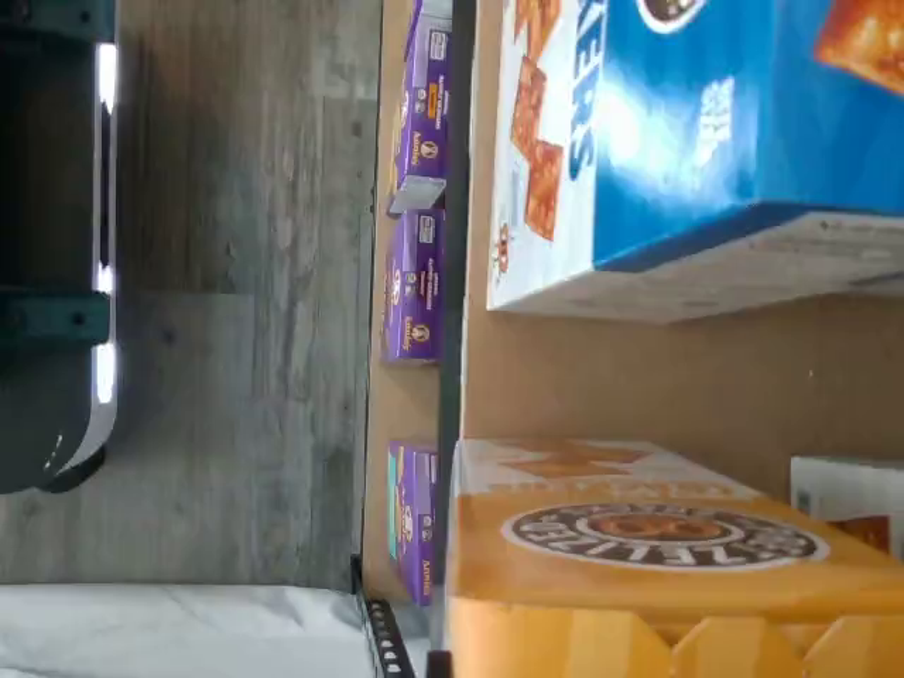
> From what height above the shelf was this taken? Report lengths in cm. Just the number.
32.9
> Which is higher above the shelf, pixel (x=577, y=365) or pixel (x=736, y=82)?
pixel (x=736, y=82)
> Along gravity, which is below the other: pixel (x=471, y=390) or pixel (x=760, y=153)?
pixel (x=471, y=390)
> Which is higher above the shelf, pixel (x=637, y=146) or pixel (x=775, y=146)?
pixel (x=775, y=146)
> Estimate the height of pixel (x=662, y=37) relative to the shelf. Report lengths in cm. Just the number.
16.8
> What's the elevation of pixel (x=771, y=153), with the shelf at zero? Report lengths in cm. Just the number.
21.2
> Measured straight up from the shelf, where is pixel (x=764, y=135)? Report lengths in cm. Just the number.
21.1
